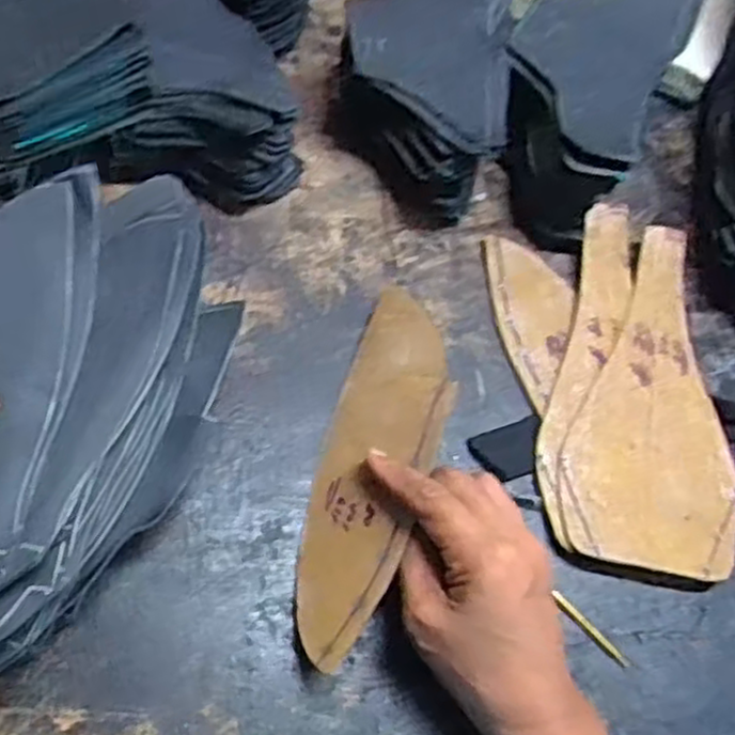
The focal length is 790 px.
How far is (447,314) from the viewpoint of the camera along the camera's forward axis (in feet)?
1.634

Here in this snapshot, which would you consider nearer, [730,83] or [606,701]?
[606,701]

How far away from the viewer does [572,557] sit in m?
0.431

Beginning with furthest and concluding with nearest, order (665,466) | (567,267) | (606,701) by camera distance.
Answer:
(567,267)
(665,466)
(606,701)

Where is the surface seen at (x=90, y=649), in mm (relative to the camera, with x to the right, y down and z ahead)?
(-136, 140, 351)

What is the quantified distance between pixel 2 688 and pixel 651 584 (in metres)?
0.335

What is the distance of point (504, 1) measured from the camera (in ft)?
1.805

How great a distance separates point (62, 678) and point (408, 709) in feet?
0.562

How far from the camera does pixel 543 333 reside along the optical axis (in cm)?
49.8

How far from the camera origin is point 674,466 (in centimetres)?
47.1

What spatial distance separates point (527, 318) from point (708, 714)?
0.230 metres

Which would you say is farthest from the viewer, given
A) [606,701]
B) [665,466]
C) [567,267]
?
[567,267]

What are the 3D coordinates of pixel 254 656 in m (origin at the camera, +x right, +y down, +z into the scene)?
(-0.056, 0.146, 0.371)

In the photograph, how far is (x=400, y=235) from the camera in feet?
1.695

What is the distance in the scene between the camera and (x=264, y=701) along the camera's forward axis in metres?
0.360

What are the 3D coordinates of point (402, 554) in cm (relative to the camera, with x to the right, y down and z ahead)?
(1.4, 9.2, 37.6)

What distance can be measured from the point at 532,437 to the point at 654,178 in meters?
0.203

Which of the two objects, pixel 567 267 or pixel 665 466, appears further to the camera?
pixel 567 267

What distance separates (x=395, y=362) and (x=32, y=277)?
0.648 feet

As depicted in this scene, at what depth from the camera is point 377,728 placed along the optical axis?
1.204 feet

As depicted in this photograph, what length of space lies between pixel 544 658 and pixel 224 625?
0.485 feet

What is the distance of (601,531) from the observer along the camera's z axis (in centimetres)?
43.4
